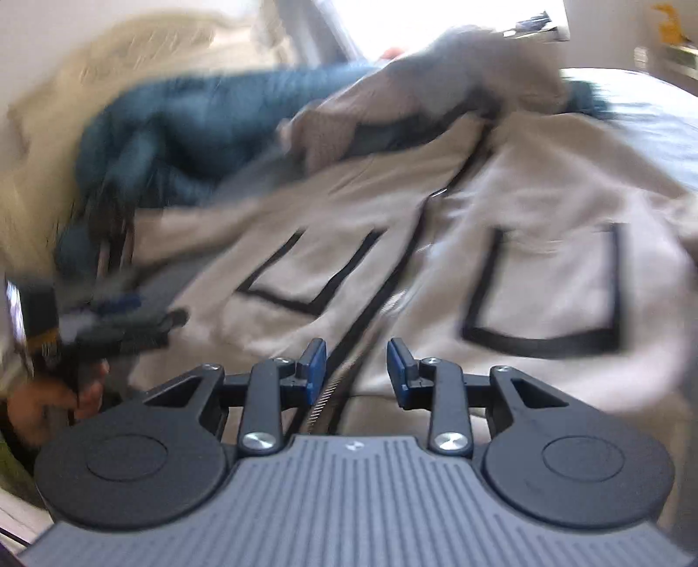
[INFO] camera range to point (419, 182) (centimetres): 40.2
[INFO] distance from camera to point (484, 70) (centimetres): 47.1
[INFO] depth difference (point (306, 83) farther than point (405, 444)) (centimetres): 102.0
[INFO] line length point (419, 182) to point (352, 452) (centimetres): 38.5
[INFO] point (114, 148) observed depth (centimetres): 82.2
[INFO] est. distance point (484, 70) to point (306, 83) (centimetres): 83.7
[INFO] point (487, 295) compared to point (352, 452), nearer: point (352, 452)
[INFO] real distance point (114, 148) to point (487, 295) (centimetres): 119.7
